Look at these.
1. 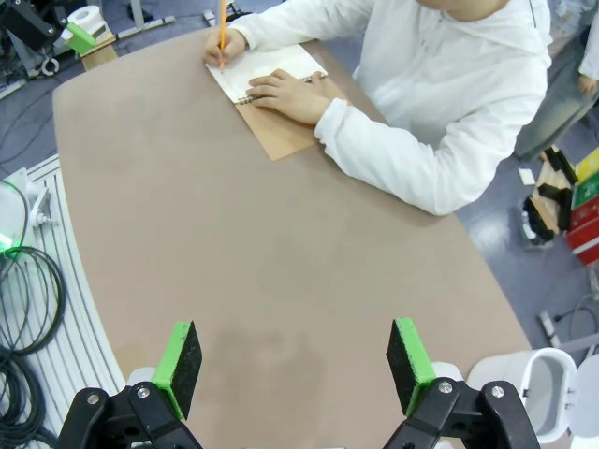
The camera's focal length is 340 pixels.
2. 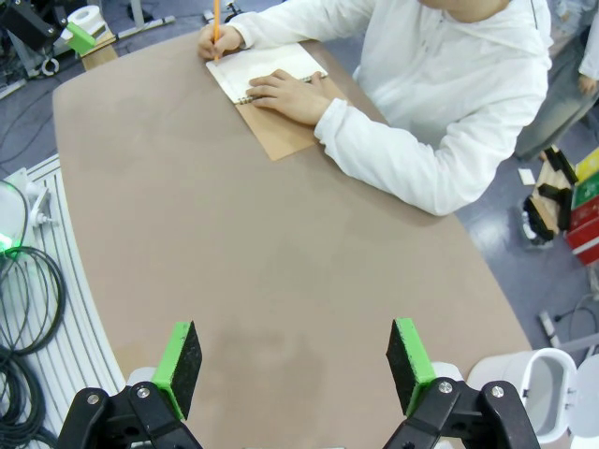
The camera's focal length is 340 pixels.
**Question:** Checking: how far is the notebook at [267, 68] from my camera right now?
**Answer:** Close to 62.8 cm.

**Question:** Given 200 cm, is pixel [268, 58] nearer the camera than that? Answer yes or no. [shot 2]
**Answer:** Yes

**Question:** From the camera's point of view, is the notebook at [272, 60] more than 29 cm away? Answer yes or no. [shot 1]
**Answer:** Yes

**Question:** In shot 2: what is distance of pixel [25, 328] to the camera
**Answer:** About 50.4 cm from the camera.

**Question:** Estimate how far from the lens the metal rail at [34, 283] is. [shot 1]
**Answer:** It's roughly 54.3 cm from the lens.

